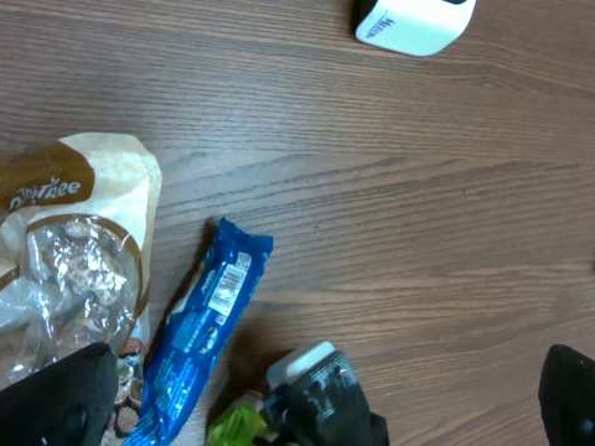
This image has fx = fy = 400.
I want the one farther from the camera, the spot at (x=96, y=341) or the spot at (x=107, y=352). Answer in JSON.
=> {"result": "spot at (x=96, y=341)"}
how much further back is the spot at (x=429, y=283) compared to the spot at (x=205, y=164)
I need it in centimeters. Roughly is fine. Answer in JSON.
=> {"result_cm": 8}
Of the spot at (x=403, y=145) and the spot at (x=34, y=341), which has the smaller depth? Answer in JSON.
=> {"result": "spot at (x=34, y=341)"}
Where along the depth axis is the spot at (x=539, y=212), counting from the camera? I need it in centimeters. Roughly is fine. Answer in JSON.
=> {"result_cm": 46}
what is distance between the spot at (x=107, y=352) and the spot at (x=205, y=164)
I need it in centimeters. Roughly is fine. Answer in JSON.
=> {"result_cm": 25}
